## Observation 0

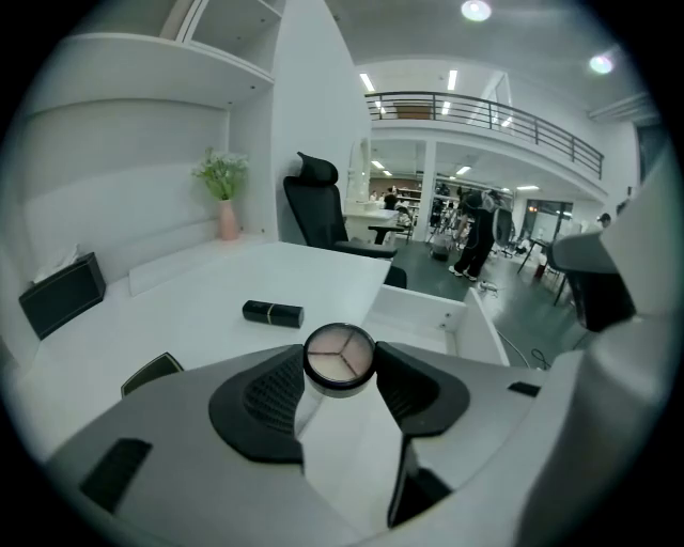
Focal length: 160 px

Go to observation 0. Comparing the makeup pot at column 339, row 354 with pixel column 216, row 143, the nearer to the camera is the makeup pot at column 339, row 354.
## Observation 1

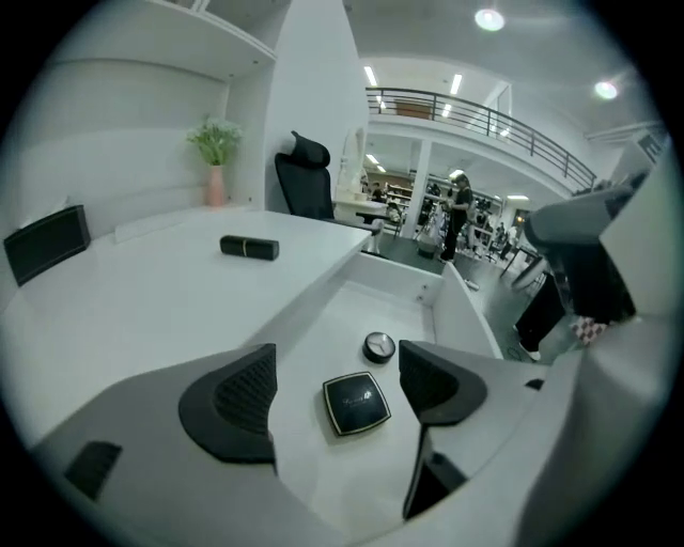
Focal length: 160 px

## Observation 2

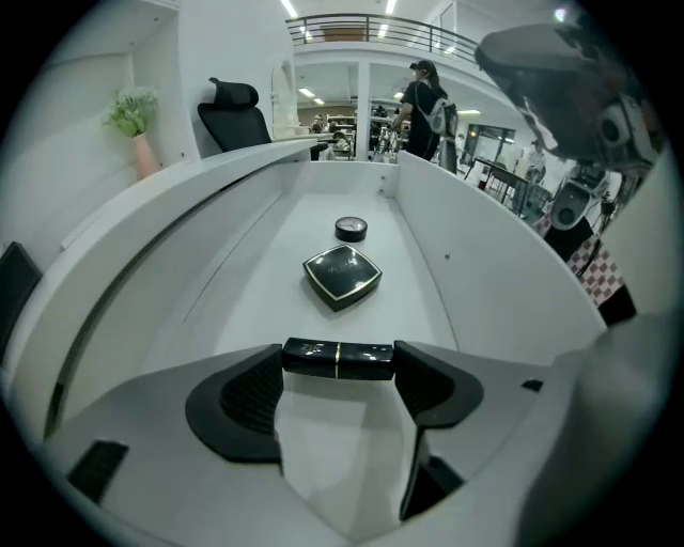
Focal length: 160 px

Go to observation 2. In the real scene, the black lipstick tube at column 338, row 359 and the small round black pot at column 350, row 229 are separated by 175 mm, point to point.
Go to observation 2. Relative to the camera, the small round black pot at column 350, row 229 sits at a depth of 227 mm.
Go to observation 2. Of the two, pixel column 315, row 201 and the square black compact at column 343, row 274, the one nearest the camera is the square black compact at column 343, row 274.
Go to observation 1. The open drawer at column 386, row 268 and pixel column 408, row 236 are 3967 mm apart.
